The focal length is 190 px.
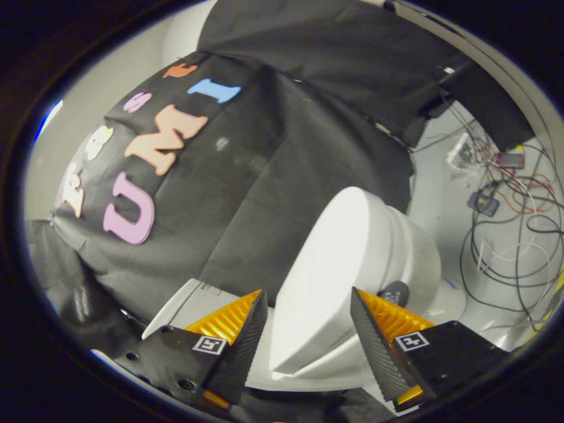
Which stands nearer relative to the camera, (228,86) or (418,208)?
(418,208)

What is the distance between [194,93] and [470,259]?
4.215 feet

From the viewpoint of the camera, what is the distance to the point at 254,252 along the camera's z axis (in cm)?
67.9

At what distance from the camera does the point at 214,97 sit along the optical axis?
0.717 metres

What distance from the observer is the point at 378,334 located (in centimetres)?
6.8

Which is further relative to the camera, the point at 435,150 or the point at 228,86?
the point at 228,86

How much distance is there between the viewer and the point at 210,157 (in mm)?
698

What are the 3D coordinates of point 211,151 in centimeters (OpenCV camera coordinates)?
(-28.9, -27.4, 70.1)

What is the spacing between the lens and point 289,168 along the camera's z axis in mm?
749

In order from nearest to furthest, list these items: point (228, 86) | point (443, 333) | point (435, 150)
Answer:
1. point (443, 333)
2. point (435, 150)
3. point (228, 86)

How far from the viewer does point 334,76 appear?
73.5 cm

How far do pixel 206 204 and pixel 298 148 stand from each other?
1.467 ft

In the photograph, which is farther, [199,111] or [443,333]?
[199,111]

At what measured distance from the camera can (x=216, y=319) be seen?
0.093m

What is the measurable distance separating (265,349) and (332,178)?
2.350 feet

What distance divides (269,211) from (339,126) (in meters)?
0.542

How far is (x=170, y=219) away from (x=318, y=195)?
23.54 inches

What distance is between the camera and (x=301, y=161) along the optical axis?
29.94 inches

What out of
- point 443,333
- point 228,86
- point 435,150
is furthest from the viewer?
point 228,86

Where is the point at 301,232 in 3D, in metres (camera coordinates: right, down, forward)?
(0.070, 0.092, 0.713)

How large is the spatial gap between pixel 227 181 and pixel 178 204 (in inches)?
8.49

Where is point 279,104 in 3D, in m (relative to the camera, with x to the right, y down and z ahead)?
(-0.032, -0.585, 0.787)

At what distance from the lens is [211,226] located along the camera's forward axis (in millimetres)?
680
